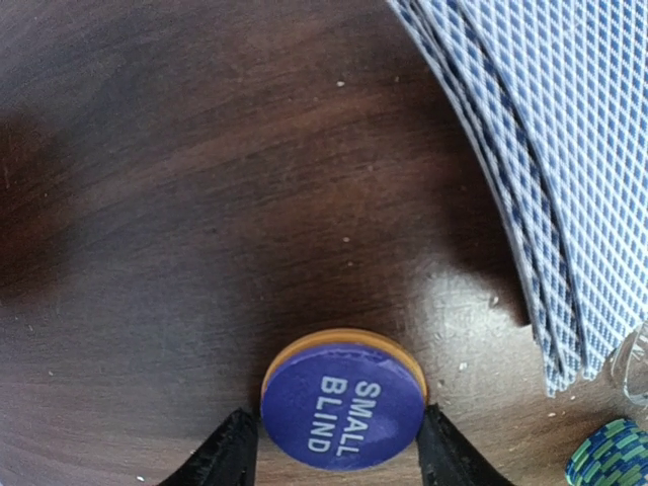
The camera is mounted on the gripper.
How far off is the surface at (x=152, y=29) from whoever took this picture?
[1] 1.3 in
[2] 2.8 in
[2] 2.8 in
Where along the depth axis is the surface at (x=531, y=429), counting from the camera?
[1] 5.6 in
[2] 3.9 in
[2] 3.9 in
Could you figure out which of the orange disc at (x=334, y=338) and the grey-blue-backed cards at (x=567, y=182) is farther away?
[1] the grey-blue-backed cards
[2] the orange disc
[2] the orange disc
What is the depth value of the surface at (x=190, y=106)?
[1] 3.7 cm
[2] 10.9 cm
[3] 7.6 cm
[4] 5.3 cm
[3] 7.6 cm
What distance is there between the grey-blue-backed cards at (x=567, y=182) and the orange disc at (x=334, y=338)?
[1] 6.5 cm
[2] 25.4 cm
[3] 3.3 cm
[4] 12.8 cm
[1] 6.5 cm
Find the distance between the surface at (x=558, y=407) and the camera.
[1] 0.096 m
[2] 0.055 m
[1] 0.096 m
